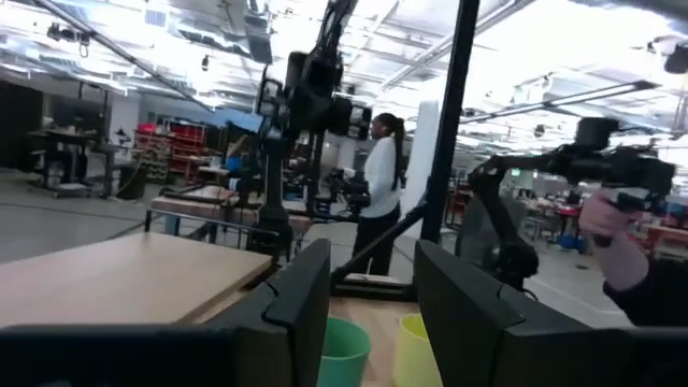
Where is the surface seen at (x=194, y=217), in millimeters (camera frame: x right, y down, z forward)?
(-771, 106, 1755)

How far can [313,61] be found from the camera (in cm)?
51.5

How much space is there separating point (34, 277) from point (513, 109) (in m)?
5.45

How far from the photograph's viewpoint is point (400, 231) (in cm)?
78.4

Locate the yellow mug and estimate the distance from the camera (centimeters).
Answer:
[414, 349], 43.3 centimeters

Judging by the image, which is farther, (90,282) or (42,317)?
(90,282)

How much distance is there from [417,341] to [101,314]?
334mm

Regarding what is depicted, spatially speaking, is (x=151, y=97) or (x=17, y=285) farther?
(x=151, y=97)

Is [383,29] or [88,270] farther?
[383,29]

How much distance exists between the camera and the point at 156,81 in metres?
4.91

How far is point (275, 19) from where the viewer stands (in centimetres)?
403.4

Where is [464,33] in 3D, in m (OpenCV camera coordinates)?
(0.258, -0.355, 0.754)

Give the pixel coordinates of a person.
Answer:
(378, 184)

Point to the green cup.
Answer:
[344, 349]

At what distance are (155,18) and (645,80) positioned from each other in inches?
235.15

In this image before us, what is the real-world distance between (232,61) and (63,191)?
2.92 meters

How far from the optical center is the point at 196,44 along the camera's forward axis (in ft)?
16.09

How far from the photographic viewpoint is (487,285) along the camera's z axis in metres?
0.07

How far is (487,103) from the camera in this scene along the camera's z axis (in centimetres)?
494.7

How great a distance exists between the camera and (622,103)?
427.2cm
